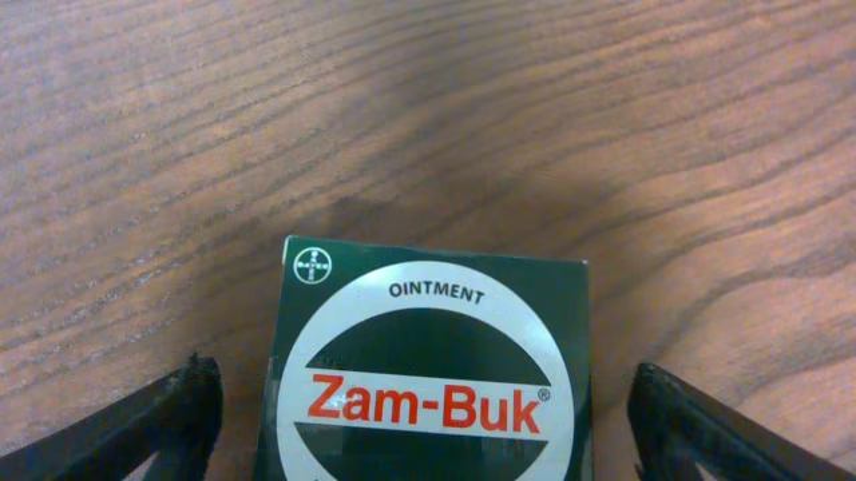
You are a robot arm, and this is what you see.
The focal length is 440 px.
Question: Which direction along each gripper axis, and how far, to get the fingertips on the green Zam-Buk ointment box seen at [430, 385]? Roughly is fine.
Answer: Right: 1 mm, up: 11 mm and back: 8 mm

